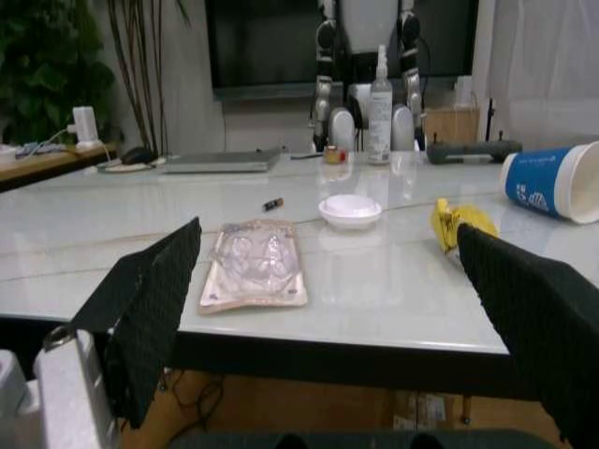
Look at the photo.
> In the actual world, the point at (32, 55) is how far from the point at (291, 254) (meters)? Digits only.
2.81
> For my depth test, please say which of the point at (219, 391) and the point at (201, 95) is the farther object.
point at (201, 95)
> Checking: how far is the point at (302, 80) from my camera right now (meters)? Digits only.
2.34
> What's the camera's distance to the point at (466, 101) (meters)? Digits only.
2.14
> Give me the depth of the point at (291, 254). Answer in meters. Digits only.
0.36
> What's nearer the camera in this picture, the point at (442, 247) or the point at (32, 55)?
point at (442, 247)
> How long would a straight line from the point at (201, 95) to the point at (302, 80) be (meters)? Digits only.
0.91
